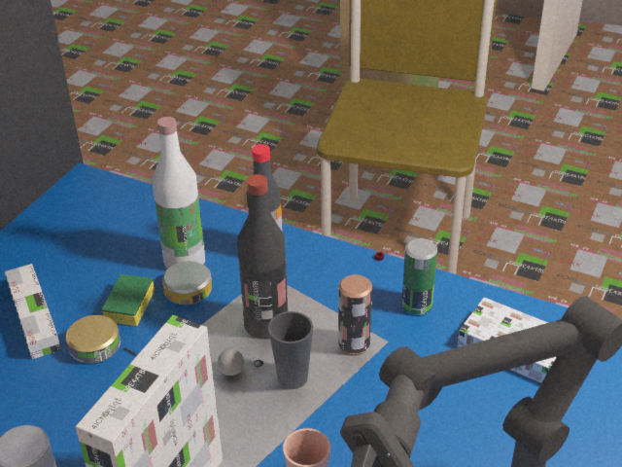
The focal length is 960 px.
Check whether the distance from the camera to the box @ 158,407 is below 0.75 m.
No.

Check whether the distance from the camera to the can @ 419,276 is below 0.87 m.
No.

Check whether the distance from the camera to pixel 501,412 is below 2 m.
Yes.

Check whether the distance from the camera to pixel 311,449 is below 0.6 m.
No.

Check whether the distance from the camera to pixel 490,165 is below 2 m.
No.

Check whether the distance from the camera to pixel 341,303 is below 2 m.
Yes.

Where along the depth axis is pixel 92,356, counting from the camera?
1.56 m.

